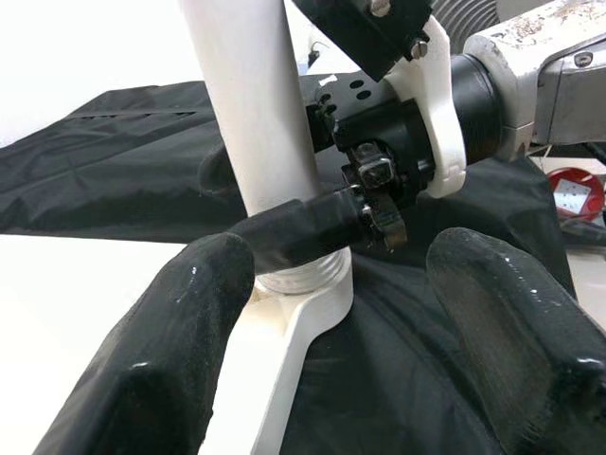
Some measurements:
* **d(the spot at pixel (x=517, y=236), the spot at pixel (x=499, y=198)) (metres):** 0.03
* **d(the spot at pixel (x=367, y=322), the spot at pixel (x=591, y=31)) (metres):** 0.16
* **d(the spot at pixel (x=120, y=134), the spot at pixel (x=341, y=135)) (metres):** 0.40
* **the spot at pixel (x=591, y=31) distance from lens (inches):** 6
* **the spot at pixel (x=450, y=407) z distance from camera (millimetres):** 177
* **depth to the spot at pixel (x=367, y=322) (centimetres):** 22
